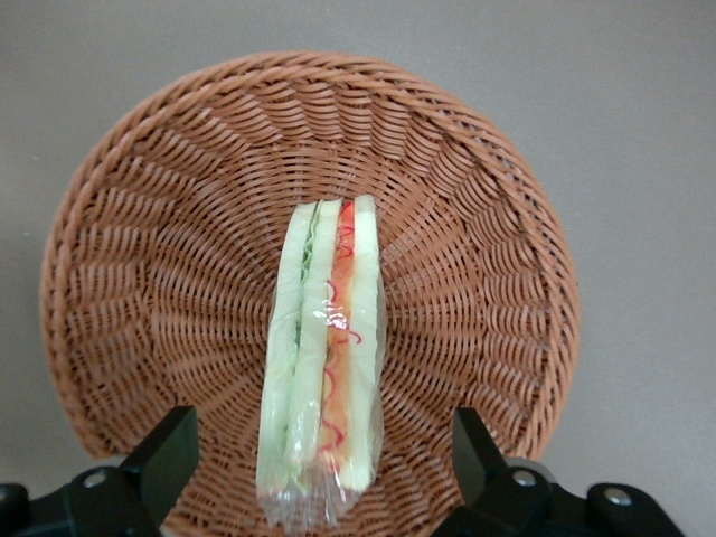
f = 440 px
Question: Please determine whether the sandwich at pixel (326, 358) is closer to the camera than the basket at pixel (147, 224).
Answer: Yep.

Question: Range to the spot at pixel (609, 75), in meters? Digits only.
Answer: 0.264

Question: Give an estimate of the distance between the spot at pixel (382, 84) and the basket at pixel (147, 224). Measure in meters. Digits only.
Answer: 0.161

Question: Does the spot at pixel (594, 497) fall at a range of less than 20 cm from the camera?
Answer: Yep.

